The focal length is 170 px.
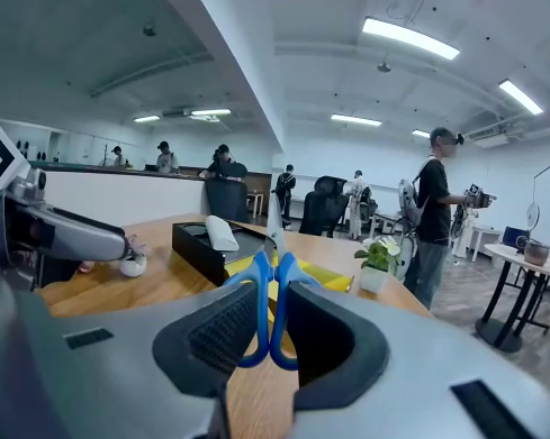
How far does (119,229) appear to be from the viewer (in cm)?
17.8

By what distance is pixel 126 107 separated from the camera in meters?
3.759

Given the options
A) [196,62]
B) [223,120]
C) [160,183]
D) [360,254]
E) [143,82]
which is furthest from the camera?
[223,120]

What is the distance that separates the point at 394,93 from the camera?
2.719 m

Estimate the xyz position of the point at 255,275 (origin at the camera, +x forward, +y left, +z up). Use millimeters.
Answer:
(114, 13, -38)

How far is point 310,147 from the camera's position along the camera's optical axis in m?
4.688

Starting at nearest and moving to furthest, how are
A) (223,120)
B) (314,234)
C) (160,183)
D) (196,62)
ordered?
(160,183)
(314,234)
(196,62)
(223,120)

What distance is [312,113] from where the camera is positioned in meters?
4.173

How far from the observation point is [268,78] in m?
2.137

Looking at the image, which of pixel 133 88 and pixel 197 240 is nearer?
pixel 197 240

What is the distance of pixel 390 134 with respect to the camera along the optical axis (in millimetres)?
4130

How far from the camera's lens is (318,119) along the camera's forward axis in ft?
14.548

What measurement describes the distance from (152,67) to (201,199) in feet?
12.818

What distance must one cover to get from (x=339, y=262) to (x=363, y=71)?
12.266 feet

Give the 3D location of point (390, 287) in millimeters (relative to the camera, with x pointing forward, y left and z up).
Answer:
(414, -321, -198)

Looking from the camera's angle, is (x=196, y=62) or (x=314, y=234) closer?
(x=314, y=234)

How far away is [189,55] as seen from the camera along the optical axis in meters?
2.128

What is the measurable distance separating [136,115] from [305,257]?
692.6 centimetres

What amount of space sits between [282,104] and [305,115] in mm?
1027

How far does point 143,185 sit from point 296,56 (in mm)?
3416

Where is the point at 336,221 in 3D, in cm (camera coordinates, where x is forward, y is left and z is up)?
(160.7, -60.0, -2.8)

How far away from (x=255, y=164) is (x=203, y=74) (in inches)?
112.74

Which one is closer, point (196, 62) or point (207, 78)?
point (196, 62)
